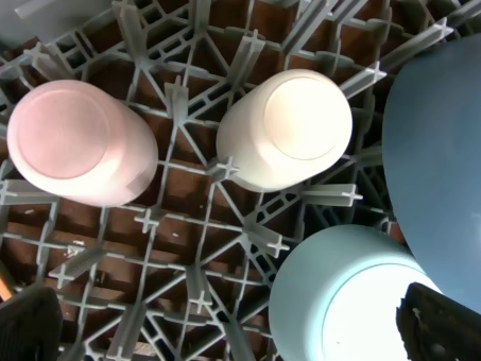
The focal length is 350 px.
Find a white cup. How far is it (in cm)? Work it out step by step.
Pixel: (285, 131)
Edges: (257, 88), (312, 175)
Apparent size = √((312 − 257)² + (175 − 88)²) = 103 px
Actual size ≈ 5.4 cm
Depth = focal length × actual size ÷ apparent size = 350 × 5.4 ÷ 103 = 18.3 cm
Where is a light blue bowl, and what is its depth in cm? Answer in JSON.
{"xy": [476, 117], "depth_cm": 18.6}
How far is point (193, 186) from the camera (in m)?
0.275
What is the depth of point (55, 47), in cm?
25.8
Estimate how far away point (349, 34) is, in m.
0.284
